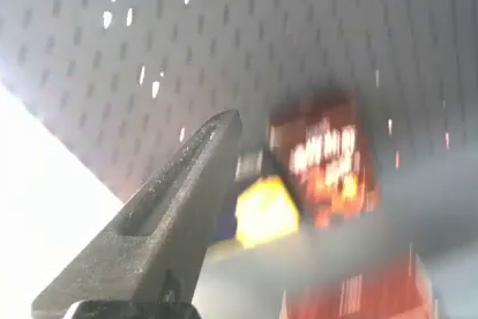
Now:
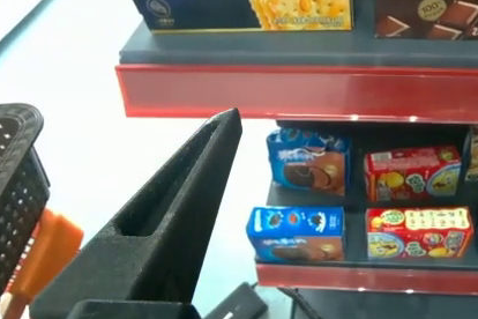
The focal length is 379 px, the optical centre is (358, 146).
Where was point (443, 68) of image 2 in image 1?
out of view
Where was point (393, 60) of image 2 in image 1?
out of view
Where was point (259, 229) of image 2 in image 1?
out of view
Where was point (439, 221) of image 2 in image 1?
out of view
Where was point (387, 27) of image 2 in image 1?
out of view
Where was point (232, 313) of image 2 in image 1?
out of view
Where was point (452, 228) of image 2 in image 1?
out of view
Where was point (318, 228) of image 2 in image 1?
out of view
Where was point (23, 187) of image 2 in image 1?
out of view
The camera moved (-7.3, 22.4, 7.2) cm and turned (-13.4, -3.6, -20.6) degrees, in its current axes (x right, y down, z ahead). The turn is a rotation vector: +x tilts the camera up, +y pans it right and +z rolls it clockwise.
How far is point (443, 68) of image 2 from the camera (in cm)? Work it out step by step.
In image 1: out of view, so can't triangulate
Depth: about 26.8 cm
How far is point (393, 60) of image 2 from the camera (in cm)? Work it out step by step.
In image 1: out of view, so can't triangulate
Depth: about 26.9 cm
